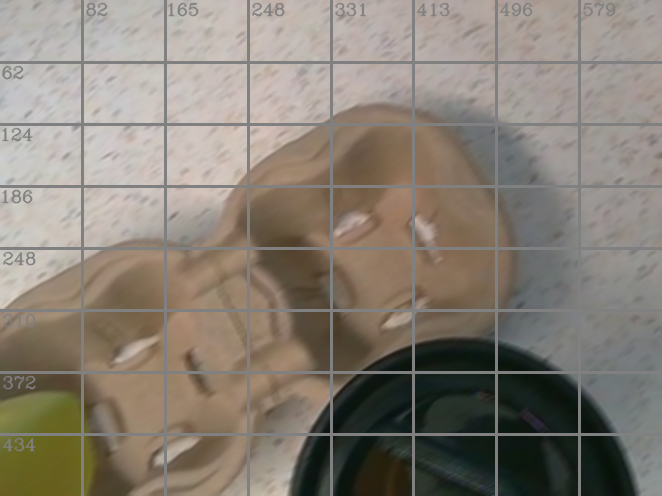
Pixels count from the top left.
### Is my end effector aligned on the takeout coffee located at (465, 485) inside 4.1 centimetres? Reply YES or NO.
NO

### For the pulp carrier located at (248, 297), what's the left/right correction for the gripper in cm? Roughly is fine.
left by 6

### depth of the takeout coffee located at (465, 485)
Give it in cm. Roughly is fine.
18

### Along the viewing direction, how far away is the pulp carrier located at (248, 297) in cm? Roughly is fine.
28

